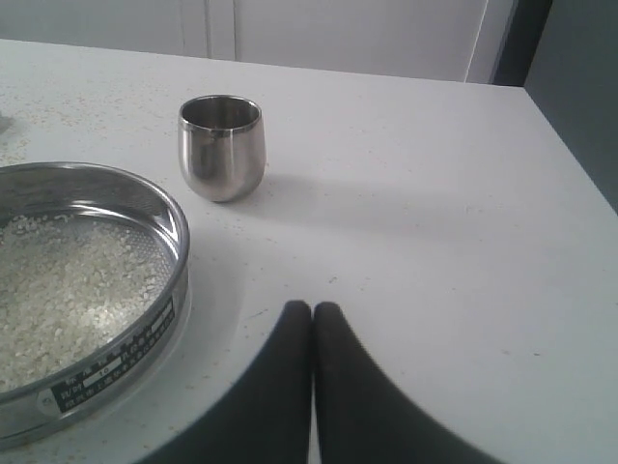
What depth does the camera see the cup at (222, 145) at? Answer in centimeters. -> 36.6 centimeters
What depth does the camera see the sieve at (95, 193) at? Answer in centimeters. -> 37.3 centimeters
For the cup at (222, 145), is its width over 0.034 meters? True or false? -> True
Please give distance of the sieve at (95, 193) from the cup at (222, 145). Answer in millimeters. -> 107 millimeters
